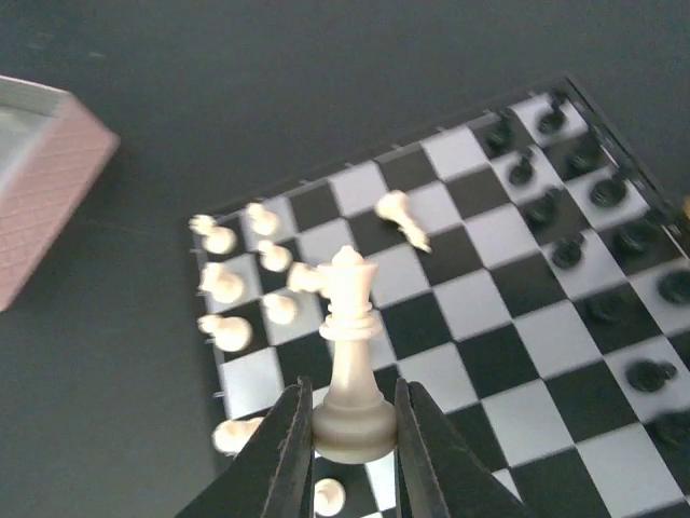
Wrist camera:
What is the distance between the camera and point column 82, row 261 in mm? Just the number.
310
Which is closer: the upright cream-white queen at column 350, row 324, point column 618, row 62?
upright cream-white queen at column 350, row 324
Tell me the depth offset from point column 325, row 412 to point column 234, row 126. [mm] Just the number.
247
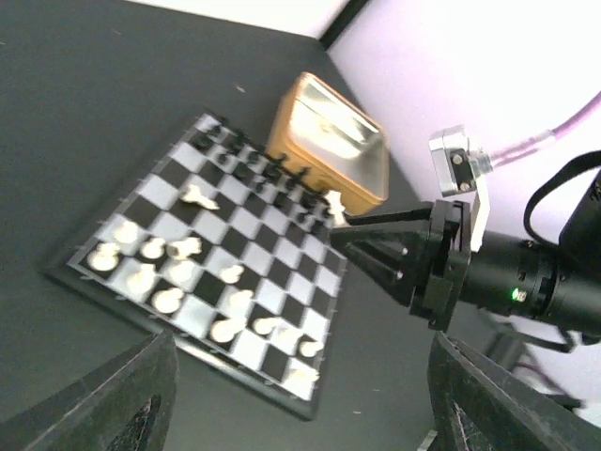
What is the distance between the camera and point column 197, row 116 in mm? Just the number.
460
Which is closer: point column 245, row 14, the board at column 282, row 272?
board at column 282, row 272
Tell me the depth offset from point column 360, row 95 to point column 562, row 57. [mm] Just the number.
-243
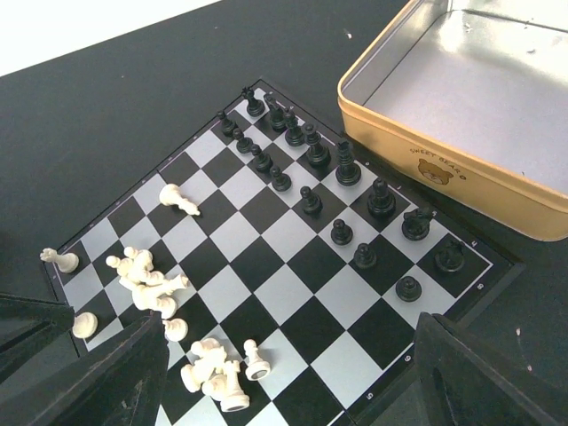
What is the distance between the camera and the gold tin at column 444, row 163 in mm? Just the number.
230
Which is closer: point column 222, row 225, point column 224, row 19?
point column 222, row 225
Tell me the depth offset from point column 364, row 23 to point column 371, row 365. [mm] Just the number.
-154
